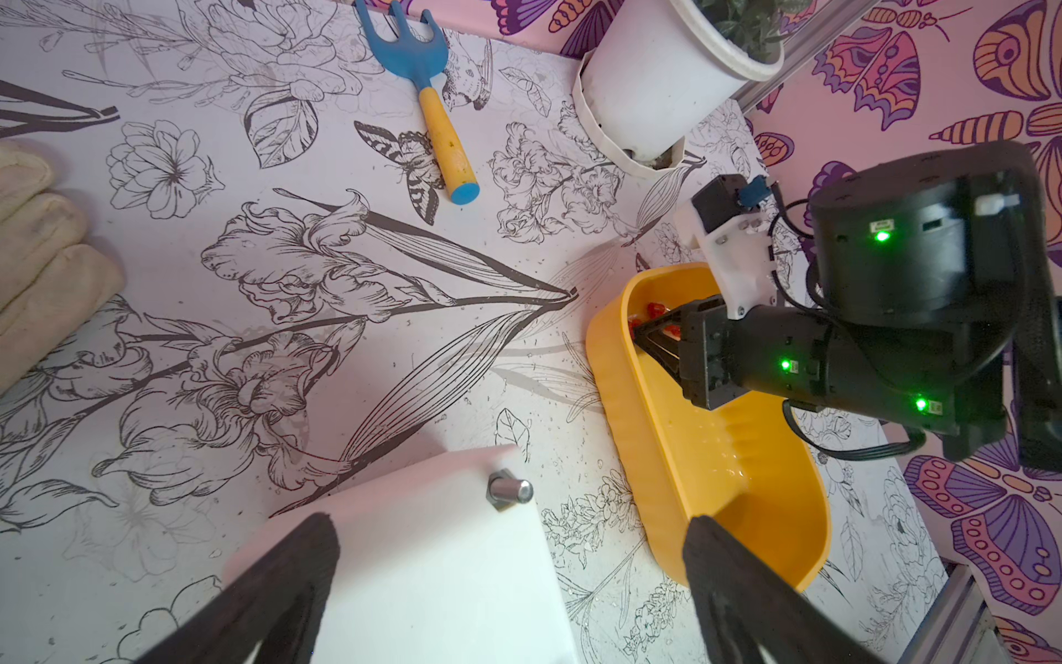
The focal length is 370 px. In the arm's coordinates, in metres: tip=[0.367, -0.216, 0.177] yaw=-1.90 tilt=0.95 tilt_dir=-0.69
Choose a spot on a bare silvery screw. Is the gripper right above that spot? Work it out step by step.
Bare silvery screw: pixel (510, 490)
Spot straight below the gripper: (449, 522)
Error right in the picture ~ 0.023 m
Error up in the picture ~ 0.011 m
Picture right, in the arm's axes = (cos(yaw), sin(yaw)) = (cos(-1.90), sin(-1.90)) = (-0.323, -0.946)
Picture up, in the arm's axes = (-sin(yaw), cos(yaw)) = (0.946, -0.323)
Move = error right * picture right + error up * picture up = 0.023 * (-0.323, -0.946) + 0.011 * (0.946, -0.323) = (0.003, -0.025) m
Target = tip + move = (0.367, -0.216) + (0.003, -0.025) = (0.370, -0.241) m
Distance to move = sqrt(0.003**2 + (-0.025)**2) = 0.025 m
Lined up (within 0.02 m)? 0.025 >= 0.02, so no
